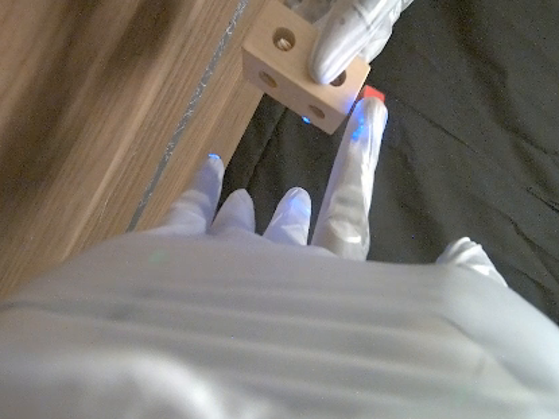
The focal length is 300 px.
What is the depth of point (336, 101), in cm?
14.8
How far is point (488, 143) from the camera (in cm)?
64.8
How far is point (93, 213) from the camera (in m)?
0.280
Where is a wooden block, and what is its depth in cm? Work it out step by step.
Position in the image: (318, 97)
Endpoints: (249, 31), (353, 103)
Apparent span = √((353 - 249)² + (103 - 31)²) = 126 px
Actual span ≈ 5.9 cm
Depth = focal length · actual span / apparent span = 300 · 5.9 / 126 = 14.0 cm
